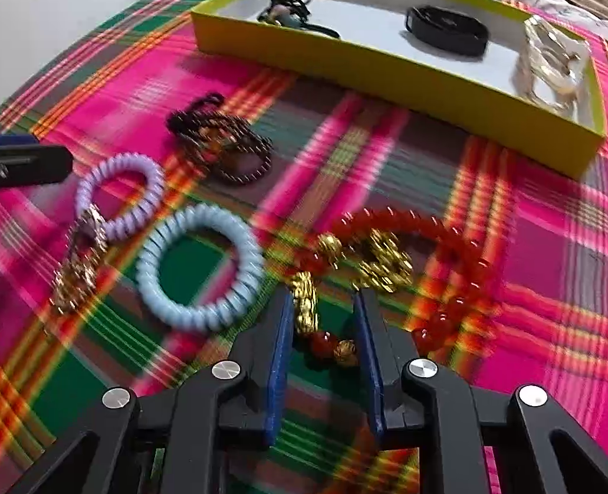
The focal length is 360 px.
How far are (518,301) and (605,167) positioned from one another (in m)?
0.124

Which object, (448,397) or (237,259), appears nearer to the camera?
(448,397)

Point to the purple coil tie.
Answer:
(122,191)

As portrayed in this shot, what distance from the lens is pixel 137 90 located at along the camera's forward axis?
21.8cm

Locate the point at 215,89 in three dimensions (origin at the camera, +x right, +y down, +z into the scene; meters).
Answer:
(-0.057, -0.098, 0.210)

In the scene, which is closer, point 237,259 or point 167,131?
point 237,259

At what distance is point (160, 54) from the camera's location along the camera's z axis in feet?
0.803

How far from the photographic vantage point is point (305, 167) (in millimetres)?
170

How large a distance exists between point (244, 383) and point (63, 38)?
1492 millimetres

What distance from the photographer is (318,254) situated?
14.3cm

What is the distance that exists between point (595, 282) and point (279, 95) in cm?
19.9

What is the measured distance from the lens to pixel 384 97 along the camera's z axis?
0.191 metres

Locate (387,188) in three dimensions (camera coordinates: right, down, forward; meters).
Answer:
(0.038, -0.026, 0.161)

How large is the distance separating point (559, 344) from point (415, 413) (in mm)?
89

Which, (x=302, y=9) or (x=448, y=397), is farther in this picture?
(x=302, y=9)

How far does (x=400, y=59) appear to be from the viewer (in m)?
0.163

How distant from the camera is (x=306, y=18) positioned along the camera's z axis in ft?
0.784

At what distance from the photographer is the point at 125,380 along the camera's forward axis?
121 millimetres

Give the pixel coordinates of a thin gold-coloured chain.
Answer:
[78,268]
